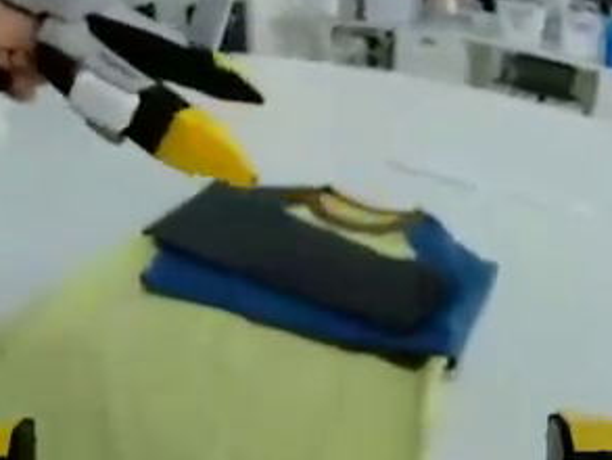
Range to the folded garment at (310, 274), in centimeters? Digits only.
40.3

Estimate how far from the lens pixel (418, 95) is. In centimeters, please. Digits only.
97.9

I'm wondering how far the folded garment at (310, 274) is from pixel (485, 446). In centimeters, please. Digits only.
21.7

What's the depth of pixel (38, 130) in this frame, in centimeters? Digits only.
82.0

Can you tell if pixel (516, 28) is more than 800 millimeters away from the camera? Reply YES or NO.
YES

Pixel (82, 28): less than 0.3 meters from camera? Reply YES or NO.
YES

